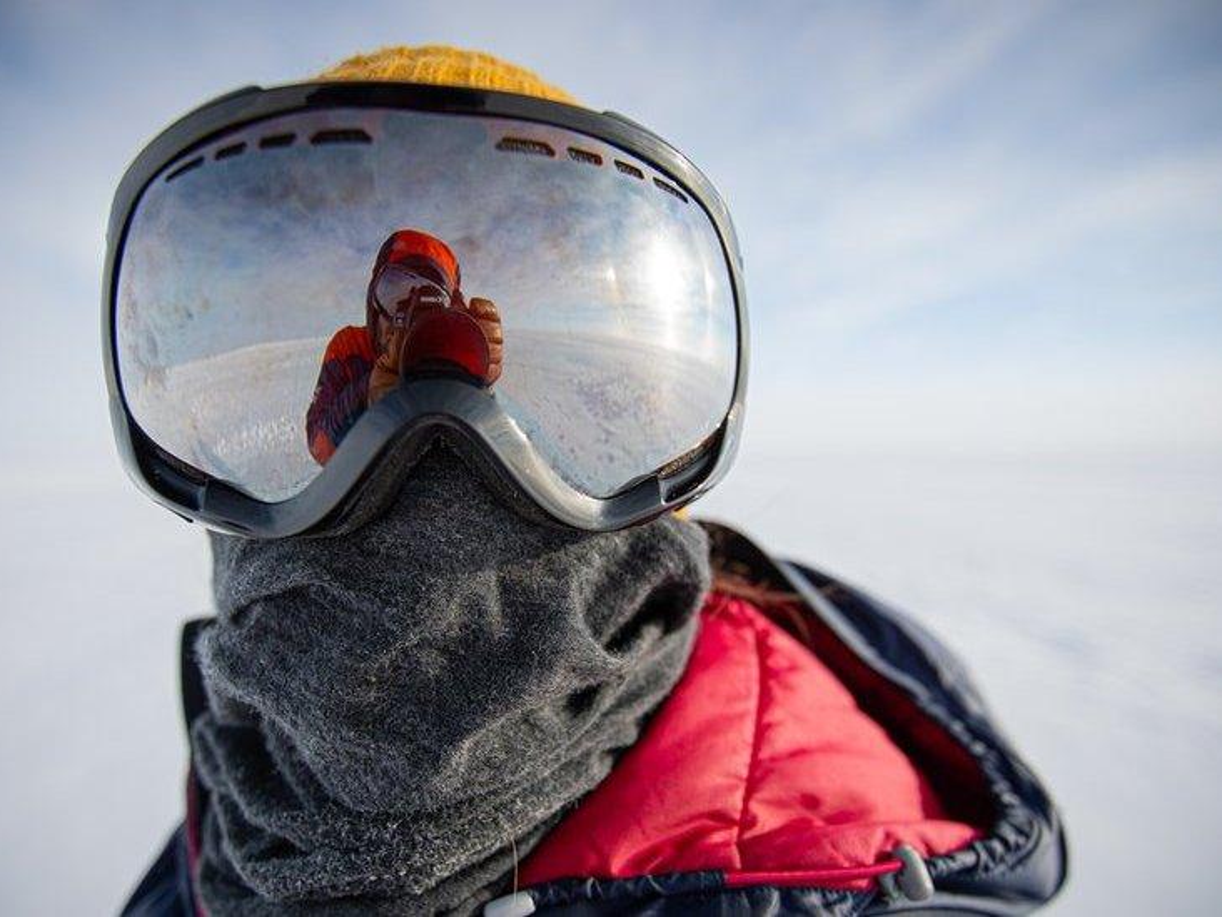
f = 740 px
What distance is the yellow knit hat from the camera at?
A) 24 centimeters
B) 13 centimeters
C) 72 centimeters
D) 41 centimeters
A) 24 centimeters

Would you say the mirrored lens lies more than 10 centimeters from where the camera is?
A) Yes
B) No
A) Yes

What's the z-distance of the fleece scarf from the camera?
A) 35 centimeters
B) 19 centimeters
B) 19 centimeters

